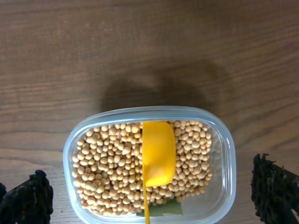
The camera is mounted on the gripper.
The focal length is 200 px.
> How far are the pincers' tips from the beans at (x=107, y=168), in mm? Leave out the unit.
114
